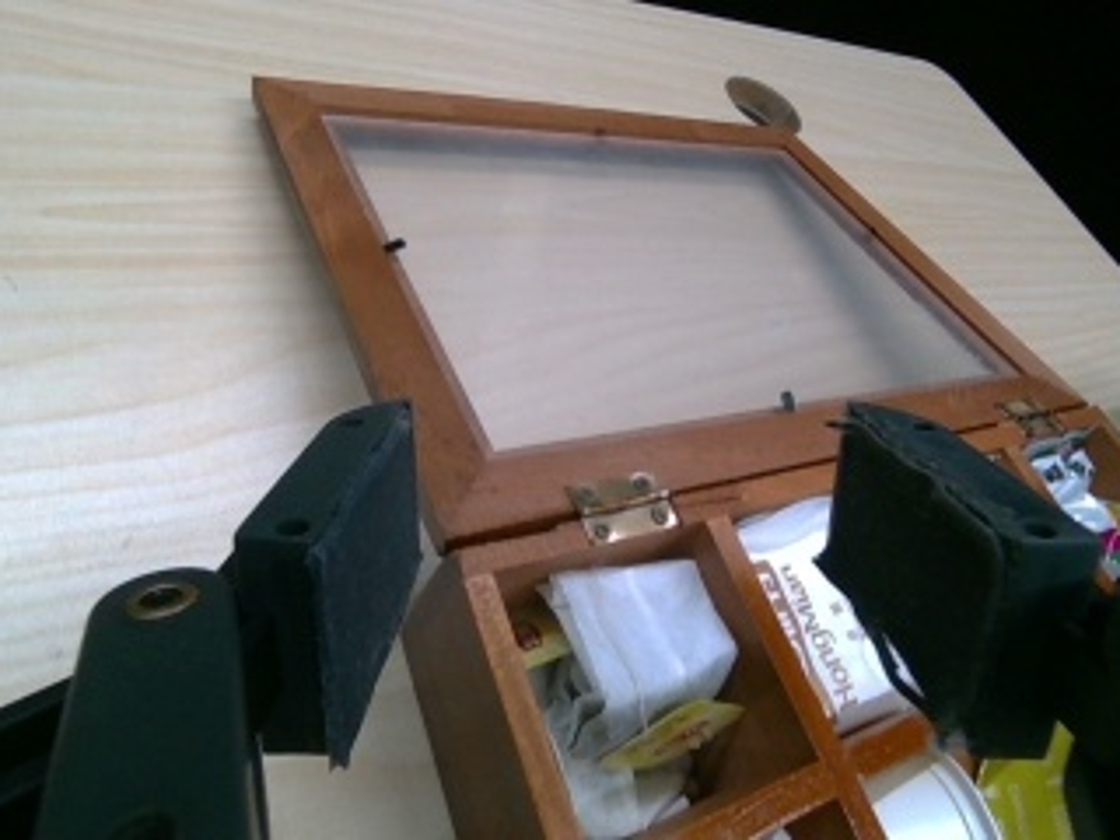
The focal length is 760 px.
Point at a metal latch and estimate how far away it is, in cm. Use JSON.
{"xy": [621, 505], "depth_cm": 17.3}
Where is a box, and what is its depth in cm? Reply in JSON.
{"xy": [631, 295], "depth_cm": 29.3}
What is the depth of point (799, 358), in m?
0.31
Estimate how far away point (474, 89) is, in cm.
32.8
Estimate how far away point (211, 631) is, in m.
0.06
